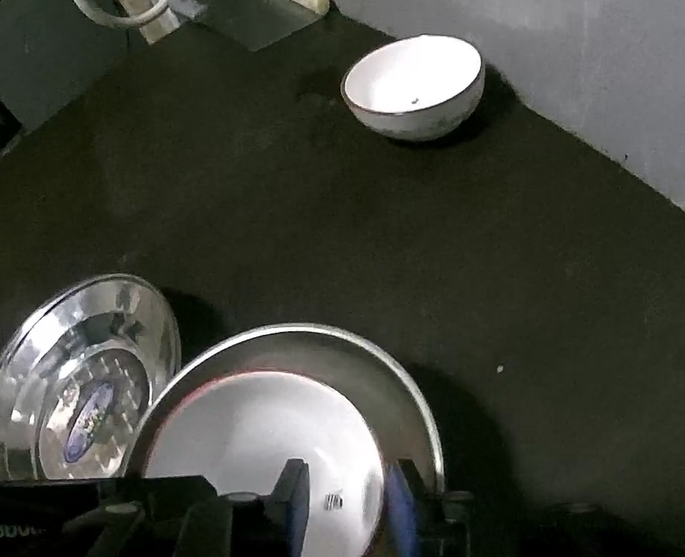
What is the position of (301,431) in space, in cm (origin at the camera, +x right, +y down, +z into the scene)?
(-1.3, 4.9, 17.4)

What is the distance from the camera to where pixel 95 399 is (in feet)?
0.920

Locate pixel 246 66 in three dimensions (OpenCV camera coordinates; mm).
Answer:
(-86, -192, 470)

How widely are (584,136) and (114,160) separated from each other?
1.234 ft

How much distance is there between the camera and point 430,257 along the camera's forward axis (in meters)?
0.271

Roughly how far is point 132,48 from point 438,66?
102.8 cm

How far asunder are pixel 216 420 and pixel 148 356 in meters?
0.103

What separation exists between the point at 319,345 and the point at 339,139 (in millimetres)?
210

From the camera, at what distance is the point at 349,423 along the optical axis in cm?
16.4

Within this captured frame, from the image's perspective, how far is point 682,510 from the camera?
161mm

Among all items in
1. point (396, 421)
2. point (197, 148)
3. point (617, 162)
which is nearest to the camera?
point (396, 421)

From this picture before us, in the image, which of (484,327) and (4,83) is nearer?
(484,327)

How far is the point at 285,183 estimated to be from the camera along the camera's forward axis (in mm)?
344

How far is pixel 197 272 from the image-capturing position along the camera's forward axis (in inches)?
12.75

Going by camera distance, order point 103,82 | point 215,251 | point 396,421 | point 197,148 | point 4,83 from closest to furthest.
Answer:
1. point 396,421
2. point 215,251
3. point 197,148
4. point 103,82
5. point 4,83

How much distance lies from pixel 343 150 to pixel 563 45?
0.496ft

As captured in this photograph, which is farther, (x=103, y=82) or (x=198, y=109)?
(x=103, y=82)

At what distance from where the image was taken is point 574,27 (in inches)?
9.42

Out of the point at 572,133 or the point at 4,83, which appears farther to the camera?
the point at 4,83

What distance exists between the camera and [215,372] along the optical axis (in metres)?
0.185

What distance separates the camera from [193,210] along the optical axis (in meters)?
0.363

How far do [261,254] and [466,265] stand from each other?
118 mm

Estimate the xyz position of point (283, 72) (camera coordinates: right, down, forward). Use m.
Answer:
(-0.049, -0.172, 0.438)
